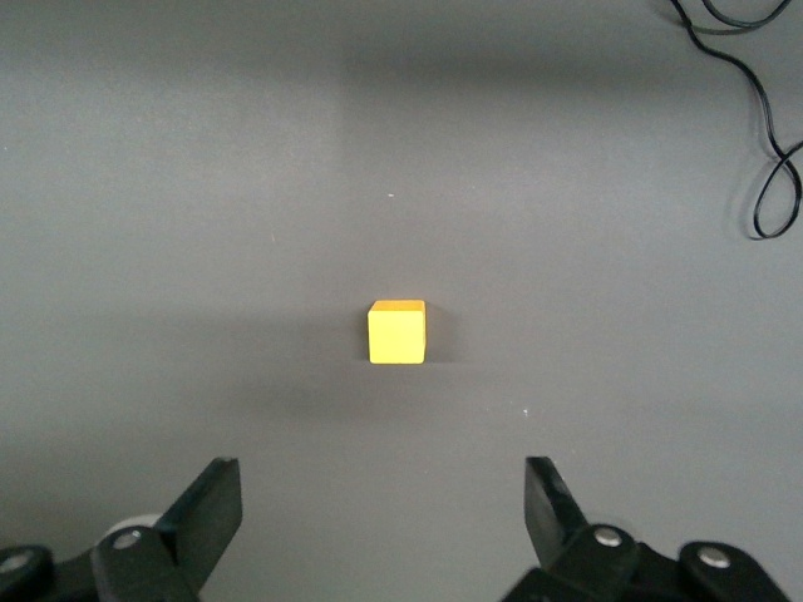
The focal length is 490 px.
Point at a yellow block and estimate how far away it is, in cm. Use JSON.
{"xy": [397, 322], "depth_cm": 43.9}
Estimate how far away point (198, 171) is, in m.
0.471
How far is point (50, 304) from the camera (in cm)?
51.0
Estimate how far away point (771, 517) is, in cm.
50.7
